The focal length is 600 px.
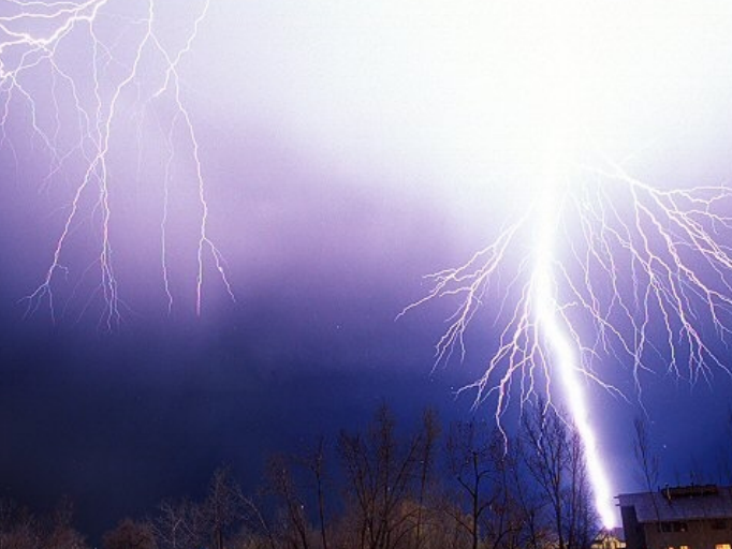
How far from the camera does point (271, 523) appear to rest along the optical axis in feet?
182

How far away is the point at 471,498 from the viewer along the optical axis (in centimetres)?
4861

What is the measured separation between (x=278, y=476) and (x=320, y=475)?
14.0 feet

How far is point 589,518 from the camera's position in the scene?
166ft

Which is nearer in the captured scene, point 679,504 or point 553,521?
point 679,504

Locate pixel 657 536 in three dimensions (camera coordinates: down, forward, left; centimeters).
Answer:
(1891, 4126, -2078)

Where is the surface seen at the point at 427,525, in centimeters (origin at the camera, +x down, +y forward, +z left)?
(2259, 5194, -549)

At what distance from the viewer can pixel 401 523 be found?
49.4 meters

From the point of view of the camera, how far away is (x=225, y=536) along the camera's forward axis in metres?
55.1

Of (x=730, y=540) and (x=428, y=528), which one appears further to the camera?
(x=428, y=528)

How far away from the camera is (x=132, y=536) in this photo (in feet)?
254

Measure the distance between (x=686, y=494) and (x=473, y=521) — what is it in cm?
1692

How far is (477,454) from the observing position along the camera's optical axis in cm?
4824

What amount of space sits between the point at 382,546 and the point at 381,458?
6.79 meters

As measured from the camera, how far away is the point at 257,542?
198 feet

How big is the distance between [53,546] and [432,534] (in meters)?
32.1

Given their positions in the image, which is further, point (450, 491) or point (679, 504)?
point (450, 491)

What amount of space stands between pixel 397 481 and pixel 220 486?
18.5 metres

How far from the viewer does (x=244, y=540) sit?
65430mm

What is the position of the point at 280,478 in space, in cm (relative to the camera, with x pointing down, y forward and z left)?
(1901, 5419, 779)

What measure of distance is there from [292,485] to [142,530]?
105 ft
